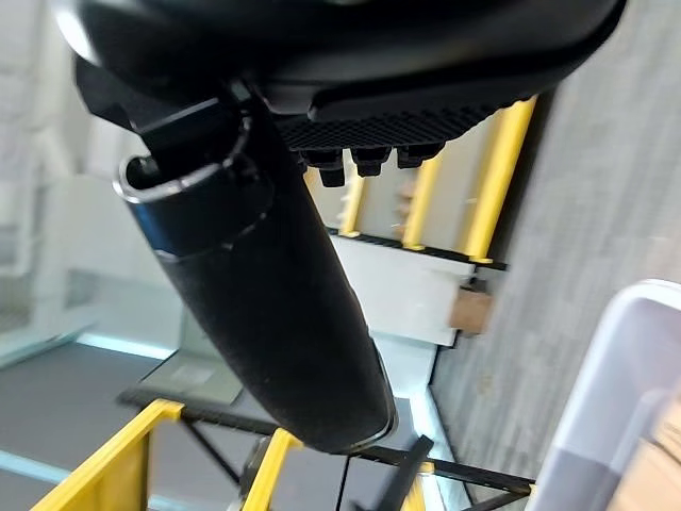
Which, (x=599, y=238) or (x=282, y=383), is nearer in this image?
(x=282, y=383)

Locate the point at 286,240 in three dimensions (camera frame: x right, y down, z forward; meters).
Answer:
(-0.010, -0.005, 0.059)

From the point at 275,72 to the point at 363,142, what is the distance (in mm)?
27

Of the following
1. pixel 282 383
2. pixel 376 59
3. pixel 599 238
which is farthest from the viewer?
pixel 599 238

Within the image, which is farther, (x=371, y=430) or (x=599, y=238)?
(x=599, y=238)

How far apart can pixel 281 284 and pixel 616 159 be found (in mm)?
1450

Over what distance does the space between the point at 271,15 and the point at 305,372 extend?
0.06 metres

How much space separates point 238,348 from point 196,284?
0.02m

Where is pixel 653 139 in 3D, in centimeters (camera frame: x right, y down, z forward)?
(94.4, -37.4, 95.0)

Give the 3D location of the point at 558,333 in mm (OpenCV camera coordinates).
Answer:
(820, 260, 1202)

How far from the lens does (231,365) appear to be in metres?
0.07

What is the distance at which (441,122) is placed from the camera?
63 mm

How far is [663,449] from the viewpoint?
1.273ft

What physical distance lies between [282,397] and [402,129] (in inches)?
2.50

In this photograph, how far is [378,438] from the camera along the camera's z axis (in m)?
0.09

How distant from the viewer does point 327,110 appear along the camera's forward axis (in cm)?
5.6

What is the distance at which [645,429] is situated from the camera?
1.427 feet

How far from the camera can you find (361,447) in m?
0.09

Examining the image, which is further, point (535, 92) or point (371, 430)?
point (371, 430)

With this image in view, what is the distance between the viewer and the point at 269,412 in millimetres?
76

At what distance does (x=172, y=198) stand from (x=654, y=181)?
51.43 inches

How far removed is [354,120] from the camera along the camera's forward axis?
2.38 inches

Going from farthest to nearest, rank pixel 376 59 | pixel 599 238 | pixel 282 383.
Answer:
1. pixel 599 238
2. pixel 282 383
3. pixel 376 59
